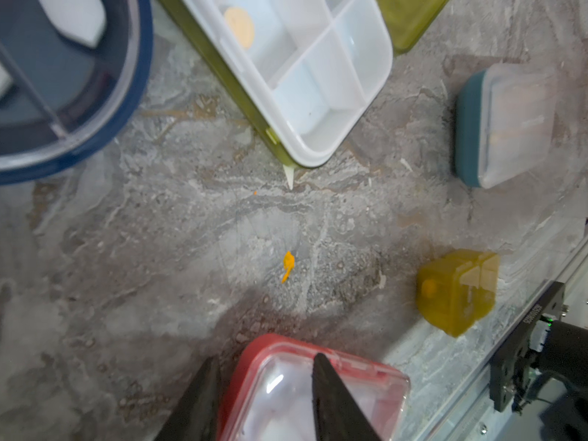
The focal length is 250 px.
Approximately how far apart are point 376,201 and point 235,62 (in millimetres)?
100

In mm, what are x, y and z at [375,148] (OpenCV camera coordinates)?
(42, -35, 137)

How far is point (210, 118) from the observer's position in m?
0.084

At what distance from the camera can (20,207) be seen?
57 mm

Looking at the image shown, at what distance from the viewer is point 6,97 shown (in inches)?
1.85

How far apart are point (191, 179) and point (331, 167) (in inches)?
2.59

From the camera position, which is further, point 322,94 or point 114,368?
point 322,94

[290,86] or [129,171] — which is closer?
[129,171]

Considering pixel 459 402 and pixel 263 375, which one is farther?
pixel 459 402

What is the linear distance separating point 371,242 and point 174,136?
112mm

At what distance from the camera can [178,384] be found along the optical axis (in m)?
0.088

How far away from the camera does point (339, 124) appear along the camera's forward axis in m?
0.100

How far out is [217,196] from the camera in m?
0.089

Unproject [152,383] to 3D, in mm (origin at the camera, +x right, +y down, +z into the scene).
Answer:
(-51, 55, 82)

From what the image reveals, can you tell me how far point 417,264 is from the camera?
176 mm

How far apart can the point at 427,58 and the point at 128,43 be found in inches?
6.22

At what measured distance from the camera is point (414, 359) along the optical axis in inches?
7.49
